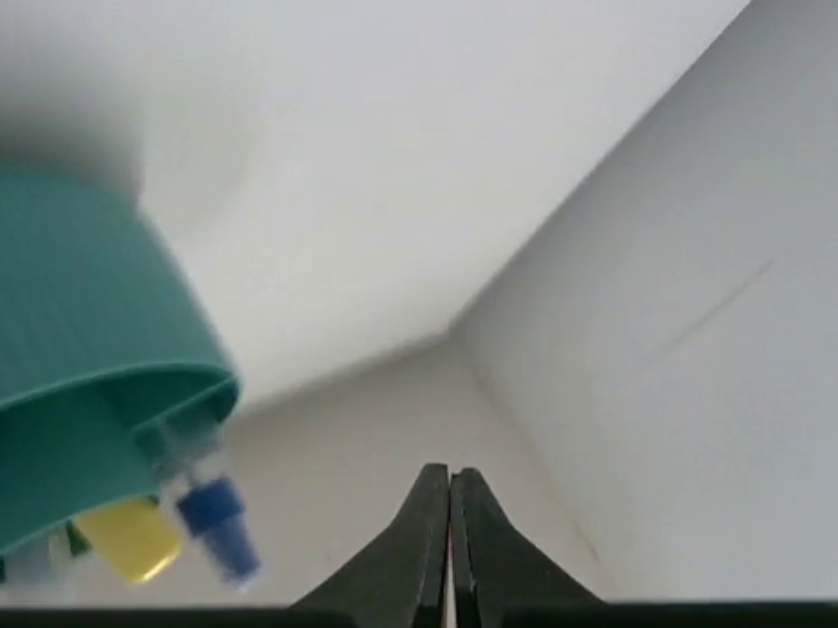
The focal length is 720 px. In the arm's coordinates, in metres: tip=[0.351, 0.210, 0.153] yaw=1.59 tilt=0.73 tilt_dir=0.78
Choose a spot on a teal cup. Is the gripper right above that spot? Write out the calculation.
Teal cup: at (33, 364)
Going straight down, the gripper lands: above the picture
Error right in the picture ≈ -0.079 m
Error up in the picture ≈ -0.038 m
Picture right, in the arm's axes = (cos(yaw), sin(yaw)) = (cos(1.59), sin(1.59)) = (-0.019, 1.000)
Picture up, in the arm's axes = (-sin(yaw), cos(yaw)) = (-1.000, -0.019)
Move = error right · picture right + error up · picture up = -0.079 · (-0.019, 1.000) + (-0.038) · (-1.000, -0.019) = (0.040, -0.078) m
Target = tip + move = (0.351, 0.210) + (0.040, -0.078) = (0.391, 0.132) m
Distance to move = √(0.040² + (-0.078)²) = 0.088 m
Lined up (within 0.02 m)? 0.088 ≥ 0.02, so no
